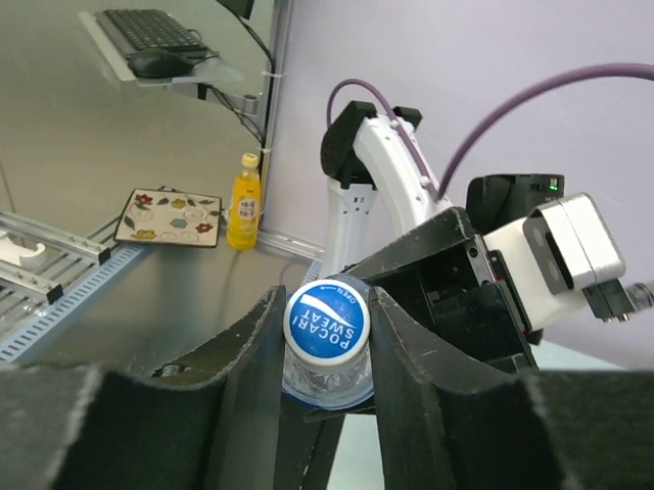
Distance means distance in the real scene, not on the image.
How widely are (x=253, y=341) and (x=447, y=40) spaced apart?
720 millimetres

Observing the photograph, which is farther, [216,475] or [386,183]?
[386,183]

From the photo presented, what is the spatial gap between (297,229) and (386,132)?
0.552 meters

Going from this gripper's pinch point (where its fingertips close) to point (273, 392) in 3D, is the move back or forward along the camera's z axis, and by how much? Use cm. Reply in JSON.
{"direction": "back", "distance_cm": 4.3}

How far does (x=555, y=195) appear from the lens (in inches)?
10.43

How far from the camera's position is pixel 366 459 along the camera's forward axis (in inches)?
23.07

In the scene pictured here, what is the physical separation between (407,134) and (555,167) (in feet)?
1.487

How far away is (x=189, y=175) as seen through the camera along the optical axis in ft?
3.575

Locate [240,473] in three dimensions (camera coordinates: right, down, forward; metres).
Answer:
(-0.018, 0.044, 0.078)

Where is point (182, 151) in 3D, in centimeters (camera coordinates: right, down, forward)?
(-42.5, -27.4, 113.5)

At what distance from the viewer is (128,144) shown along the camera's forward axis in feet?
3.932

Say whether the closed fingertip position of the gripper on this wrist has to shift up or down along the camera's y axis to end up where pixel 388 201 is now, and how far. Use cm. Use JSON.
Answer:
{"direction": "up", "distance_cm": 6.4}

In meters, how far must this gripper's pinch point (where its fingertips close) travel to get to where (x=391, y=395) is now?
0.063

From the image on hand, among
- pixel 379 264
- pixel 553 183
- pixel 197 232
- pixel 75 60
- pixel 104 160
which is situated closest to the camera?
pixel 379 264

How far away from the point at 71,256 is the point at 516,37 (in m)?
0.898

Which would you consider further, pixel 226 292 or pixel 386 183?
pixel 226 292

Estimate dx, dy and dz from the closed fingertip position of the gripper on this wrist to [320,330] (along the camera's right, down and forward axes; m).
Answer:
(-0.002, 0.010, -0.020)

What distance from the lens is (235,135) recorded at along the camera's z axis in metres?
0.848

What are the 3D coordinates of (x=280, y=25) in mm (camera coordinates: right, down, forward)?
(-91, -396, 705)

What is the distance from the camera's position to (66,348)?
0.625m

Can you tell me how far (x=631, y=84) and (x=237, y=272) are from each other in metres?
0.783

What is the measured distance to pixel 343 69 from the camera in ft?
2.415

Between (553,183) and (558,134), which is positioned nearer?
(553,183)

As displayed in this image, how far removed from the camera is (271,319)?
10.9cm

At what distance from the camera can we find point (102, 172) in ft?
3.561

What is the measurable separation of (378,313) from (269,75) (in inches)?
29.33

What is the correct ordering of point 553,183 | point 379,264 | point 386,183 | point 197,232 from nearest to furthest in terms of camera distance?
point 379,264 → point 553,183 → point 386,183 → point 197,232
